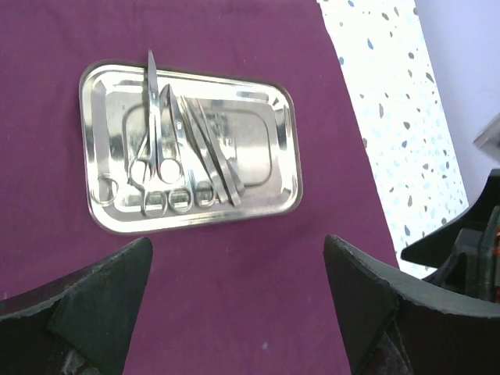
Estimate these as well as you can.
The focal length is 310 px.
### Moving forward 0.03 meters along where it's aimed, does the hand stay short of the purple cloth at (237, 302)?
Yes.

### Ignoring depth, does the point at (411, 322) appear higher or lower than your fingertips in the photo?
Lower.

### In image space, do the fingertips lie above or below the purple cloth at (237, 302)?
Above.

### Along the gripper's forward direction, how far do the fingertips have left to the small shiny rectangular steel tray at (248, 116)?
Approximately 0.23 meters.

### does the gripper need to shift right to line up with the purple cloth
No.

